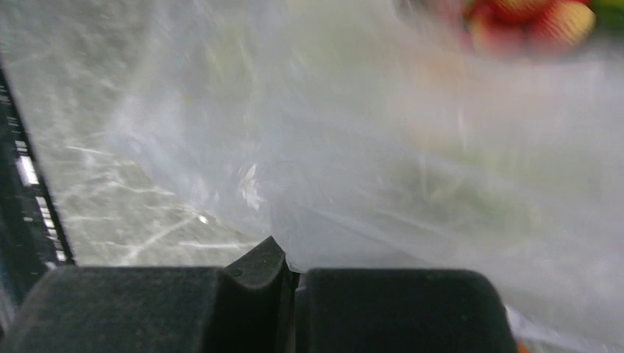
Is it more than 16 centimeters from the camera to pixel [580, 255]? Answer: yep
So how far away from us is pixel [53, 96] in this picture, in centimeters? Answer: 32.5 centimeters
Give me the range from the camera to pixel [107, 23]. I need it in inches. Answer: 12.9 inches
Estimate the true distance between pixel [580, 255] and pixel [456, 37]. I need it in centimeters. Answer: 20.7 centimeters
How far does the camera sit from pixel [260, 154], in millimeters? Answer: 298 millimeters
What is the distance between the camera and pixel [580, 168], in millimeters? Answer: 259 millimeters
